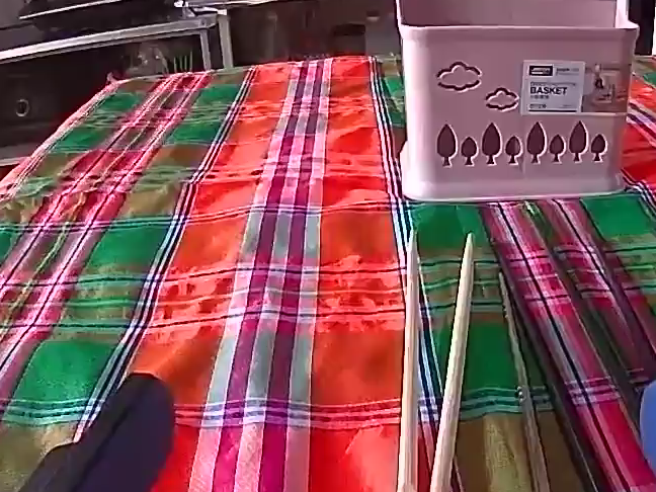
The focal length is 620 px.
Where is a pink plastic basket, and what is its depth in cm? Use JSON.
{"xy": [515, 56], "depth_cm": 35.5}
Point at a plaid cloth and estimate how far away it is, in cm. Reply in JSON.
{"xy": [212, 230], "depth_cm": 35.8}
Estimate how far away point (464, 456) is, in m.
0.208
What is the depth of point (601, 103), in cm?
37.0
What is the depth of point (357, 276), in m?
0.315
